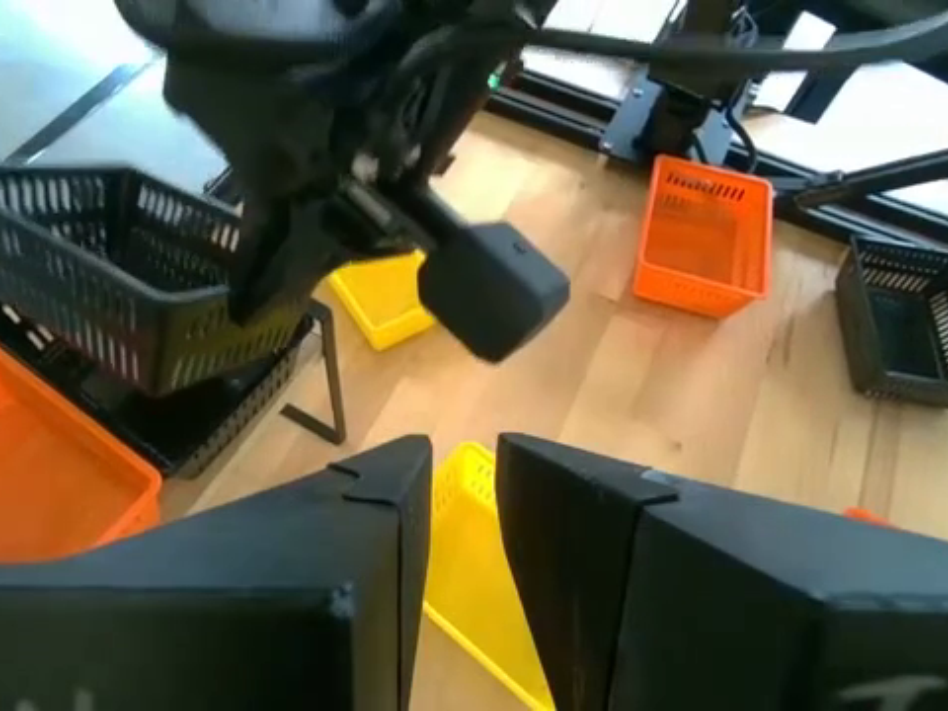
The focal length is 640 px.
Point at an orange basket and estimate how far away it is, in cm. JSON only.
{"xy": [688, 236], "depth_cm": 68.4}
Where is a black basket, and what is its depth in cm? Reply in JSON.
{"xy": [925, 346], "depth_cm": 62.7}
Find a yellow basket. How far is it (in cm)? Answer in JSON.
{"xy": [473, 609], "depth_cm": 45.9}
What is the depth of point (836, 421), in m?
0.575
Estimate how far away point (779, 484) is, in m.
0.537
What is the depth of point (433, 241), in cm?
23.4
